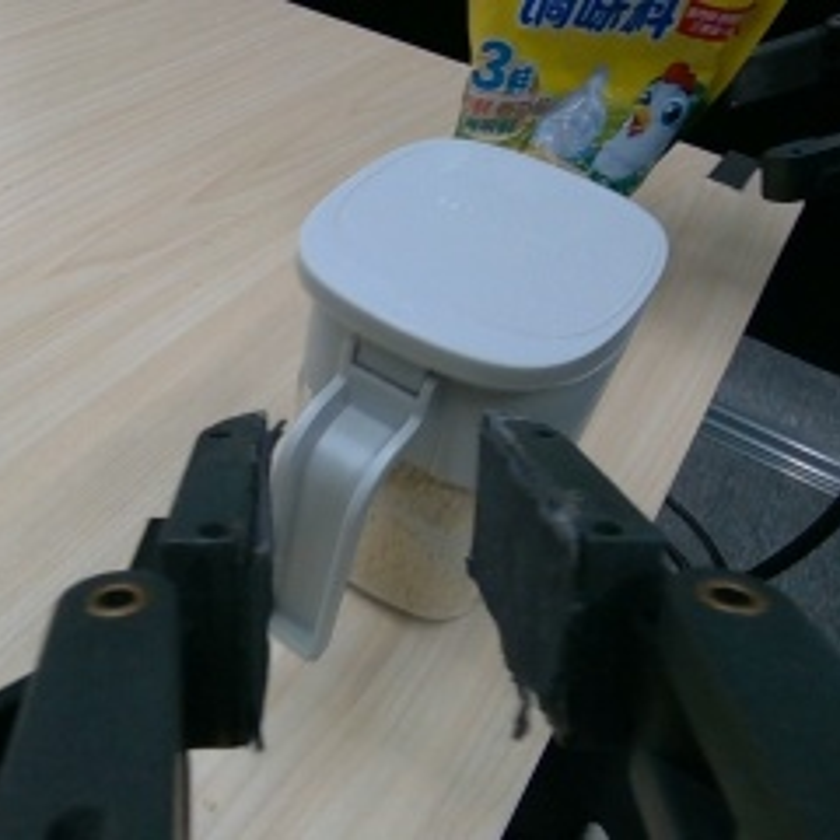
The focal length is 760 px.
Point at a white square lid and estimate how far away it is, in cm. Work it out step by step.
Position in the image: (481, 260)
Edge pixels: (329, 195), (623, 325)
Span in pixels = √((623 − 329)² + (325 − 195)²) = 321 px
Physical span ≈ 7.2 cm
Distance from the camera = focal length × physical span / span in pixels = 760 × 7.2 / 321 = 17.0 cm
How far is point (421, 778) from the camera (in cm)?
20.3
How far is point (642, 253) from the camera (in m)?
0.18
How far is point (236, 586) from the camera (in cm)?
7.5
